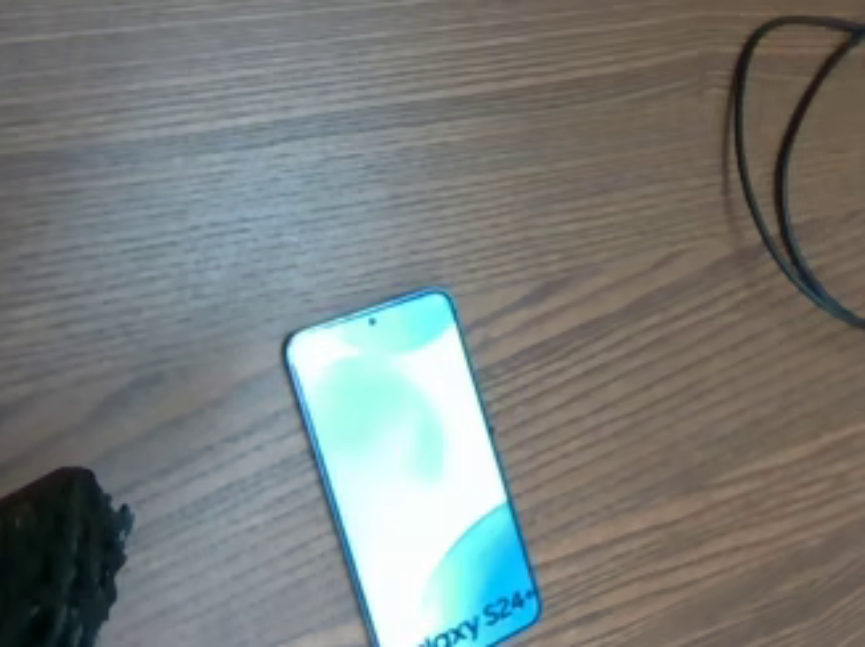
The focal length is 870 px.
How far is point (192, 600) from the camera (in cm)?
33.4
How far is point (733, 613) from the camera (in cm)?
44.5
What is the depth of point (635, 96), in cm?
45.3
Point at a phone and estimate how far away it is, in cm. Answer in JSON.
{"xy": [378, 364], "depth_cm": 36.7}
